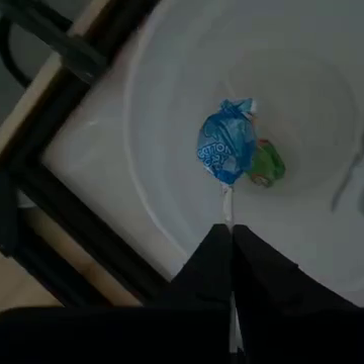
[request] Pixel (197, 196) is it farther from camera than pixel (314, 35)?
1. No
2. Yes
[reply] 2
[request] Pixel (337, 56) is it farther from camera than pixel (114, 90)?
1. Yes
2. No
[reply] 2
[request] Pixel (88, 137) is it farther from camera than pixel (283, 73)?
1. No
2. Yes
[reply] 2
